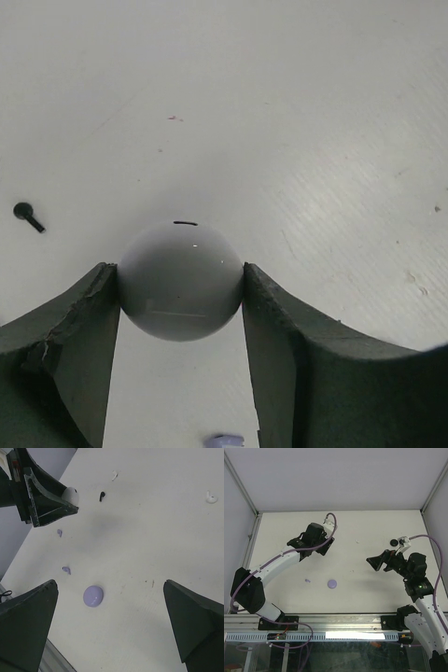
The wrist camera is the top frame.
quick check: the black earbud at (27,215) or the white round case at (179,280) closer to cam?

the white round case

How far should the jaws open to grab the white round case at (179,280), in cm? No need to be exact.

~5 centimeters

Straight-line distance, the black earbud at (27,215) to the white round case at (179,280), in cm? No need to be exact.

~23 centimeters

